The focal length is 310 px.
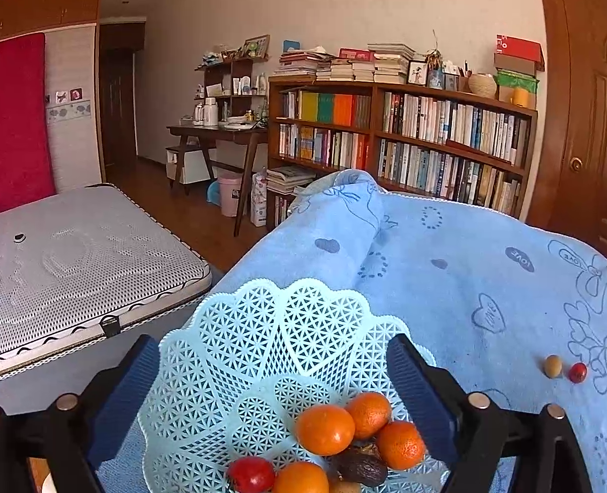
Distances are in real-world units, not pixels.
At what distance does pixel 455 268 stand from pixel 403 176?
3.868 ft

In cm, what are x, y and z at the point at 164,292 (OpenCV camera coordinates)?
(-44.6, 14.9, 90.7)

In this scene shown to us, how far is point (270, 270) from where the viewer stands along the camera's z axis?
1.052 feet

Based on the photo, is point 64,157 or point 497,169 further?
point 64,157

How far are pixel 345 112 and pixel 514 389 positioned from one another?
5.589ft

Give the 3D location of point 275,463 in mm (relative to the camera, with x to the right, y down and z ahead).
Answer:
(-15, 147, 169)

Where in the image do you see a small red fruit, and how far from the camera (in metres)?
[251,475], 0.141 metres

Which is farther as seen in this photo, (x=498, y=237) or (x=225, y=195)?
(x=225, y=195)

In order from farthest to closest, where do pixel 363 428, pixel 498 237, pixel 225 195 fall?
1. pixel 225 195
2. pixel 498 237
3. pixel 363 428

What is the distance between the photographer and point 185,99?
10.486ft

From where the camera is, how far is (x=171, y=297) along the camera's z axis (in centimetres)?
93.1

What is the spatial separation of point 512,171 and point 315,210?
1124mm

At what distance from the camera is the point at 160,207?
2602mm

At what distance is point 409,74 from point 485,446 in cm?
159.1

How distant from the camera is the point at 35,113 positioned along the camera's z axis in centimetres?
184.5

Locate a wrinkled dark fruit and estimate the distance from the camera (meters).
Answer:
(358, 465), 0.155 meters

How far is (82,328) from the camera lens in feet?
2.308

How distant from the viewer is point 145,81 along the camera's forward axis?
3.992 m

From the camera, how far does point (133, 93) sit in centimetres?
446.1
